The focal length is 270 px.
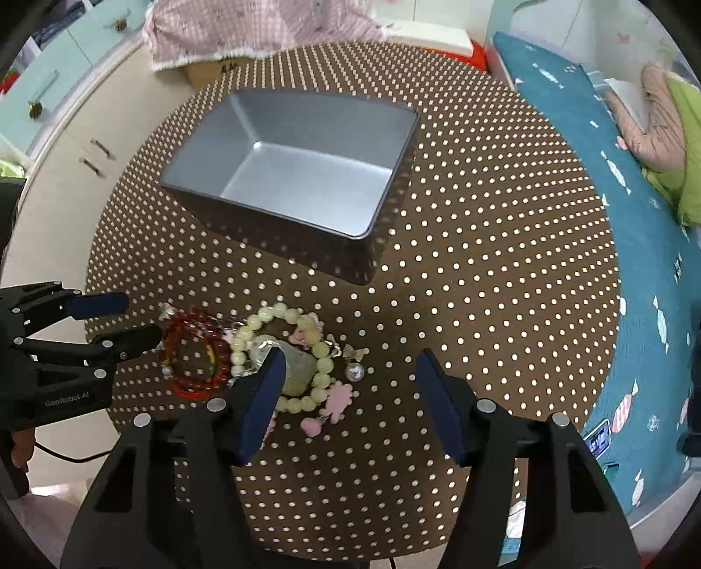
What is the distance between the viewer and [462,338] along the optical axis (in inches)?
6.04

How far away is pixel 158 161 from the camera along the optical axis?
0.727 ft

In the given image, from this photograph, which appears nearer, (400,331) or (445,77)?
(400,331)

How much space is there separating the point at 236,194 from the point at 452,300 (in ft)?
0.575

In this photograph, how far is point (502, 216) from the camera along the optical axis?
172mm

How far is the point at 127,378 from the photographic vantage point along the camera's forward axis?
160mm

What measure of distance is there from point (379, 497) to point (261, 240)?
0.177m

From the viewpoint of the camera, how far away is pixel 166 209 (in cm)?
20.3

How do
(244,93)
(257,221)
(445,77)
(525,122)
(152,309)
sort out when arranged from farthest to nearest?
(445,77) > (525,122) > (152,309) > (244,93) > (257,221)

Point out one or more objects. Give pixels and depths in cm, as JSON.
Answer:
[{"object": "empty grey box", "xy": [302, 166], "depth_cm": 19.0}, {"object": "round bench", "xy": [482, 263], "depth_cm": 16.4}]

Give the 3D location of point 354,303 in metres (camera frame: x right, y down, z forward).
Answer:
(0.002, 0.011, 0.164)

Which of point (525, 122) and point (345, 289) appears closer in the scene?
point (345, 289)

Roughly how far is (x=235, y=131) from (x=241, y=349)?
0.532ft

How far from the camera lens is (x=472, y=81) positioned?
21.9 centimetres

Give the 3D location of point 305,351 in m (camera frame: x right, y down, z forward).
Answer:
(-0.026, 0.038, 0.151)

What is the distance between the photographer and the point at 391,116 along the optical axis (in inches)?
5.38

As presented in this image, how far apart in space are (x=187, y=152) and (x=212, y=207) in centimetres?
5.5

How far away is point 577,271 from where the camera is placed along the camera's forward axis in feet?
0.511
